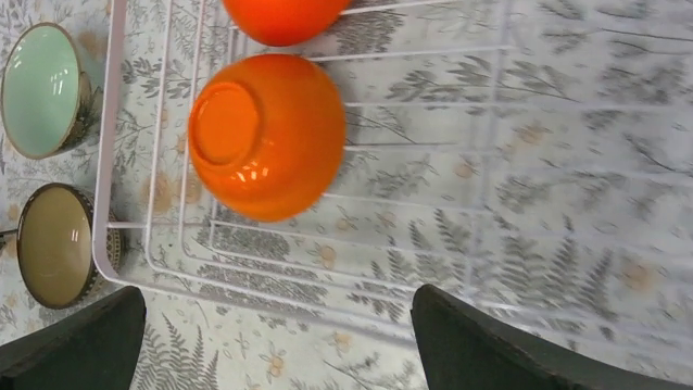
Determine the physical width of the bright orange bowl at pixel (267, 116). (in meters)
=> About 0.100 m.
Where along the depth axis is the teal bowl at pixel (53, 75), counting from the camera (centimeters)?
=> About 44.9 cm.
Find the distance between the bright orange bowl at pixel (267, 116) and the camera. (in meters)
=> About 0.279 m.
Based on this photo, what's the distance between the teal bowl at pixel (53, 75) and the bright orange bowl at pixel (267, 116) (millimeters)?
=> About 284 mm.
